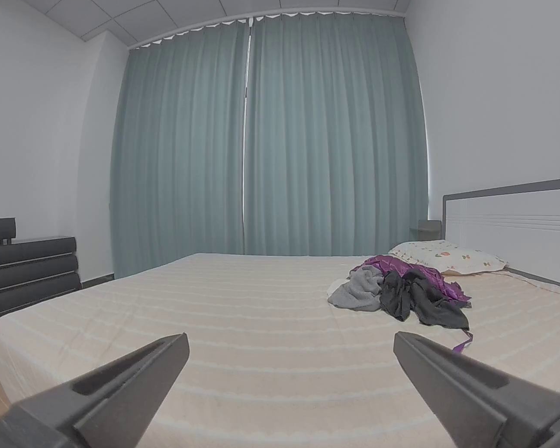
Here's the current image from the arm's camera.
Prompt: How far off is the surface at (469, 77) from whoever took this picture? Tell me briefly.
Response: Roughly 1.02 m.

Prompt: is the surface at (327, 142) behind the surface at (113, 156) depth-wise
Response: no

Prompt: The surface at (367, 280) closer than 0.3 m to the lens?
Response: no

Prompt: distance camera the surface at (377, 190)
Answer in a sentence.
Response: I'd say 1.85 m.

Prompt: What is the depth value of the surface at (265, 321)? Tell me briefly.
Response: Close to 0.60 m.

